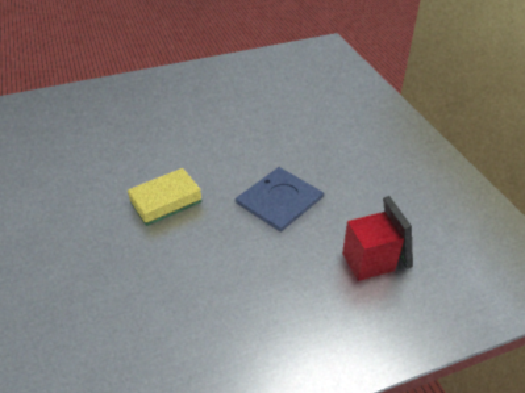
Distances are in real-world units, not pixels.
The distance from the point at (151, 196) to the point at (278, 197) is 18 cm.
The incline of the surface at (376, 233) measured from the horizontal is 0 deg.
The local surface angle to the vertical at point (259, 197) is 90 deg.
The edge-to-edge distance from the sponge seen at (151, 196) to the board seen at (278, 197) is 5 cm.
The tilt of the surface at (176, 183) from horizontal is 0 deg.
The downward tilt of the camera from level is 43 deg.
